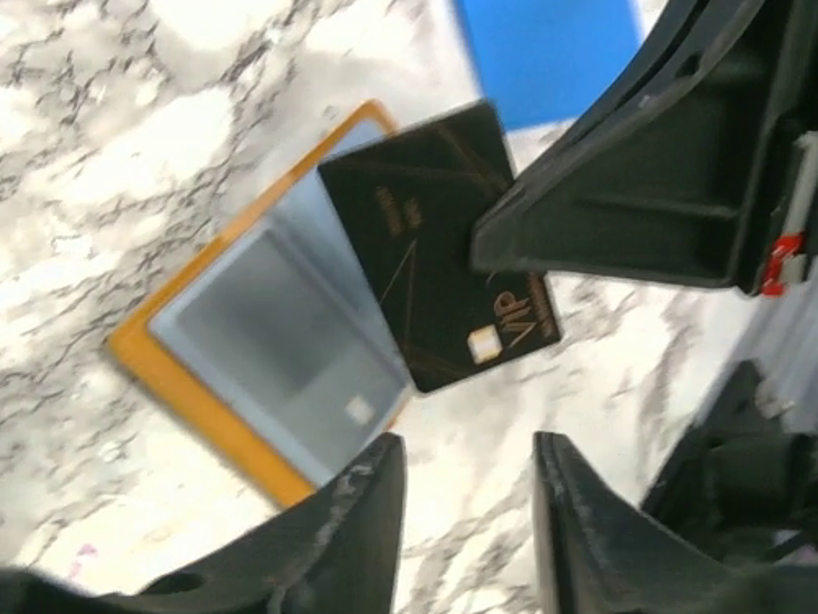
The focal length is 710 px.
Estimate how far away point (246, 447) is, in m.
0.258
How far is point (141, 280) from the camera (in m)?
0.245
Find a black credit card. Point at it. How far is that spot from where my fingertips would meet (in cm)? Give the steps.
Where the fingertips would meet: pixel (472, 449), depth ≈ 14.9 cm
Black credit card: pixel (421, 182), depth ≈ 20.7 cm
Ahead = object depth - fingertip depth = 20.7 - 14.9 = 5.8 cm
Right of the fingertips ≈ -1.8 cm
Down from the fingertips ≈ -7.0 cm
Straight-line distance = sqrt(ahead^2 + right^2 + down^2) = sqrt(5.8^2 + (-1.8)^2 + (-7.0)^2) = 9.3 cm
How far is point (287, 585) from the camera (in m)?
0.072
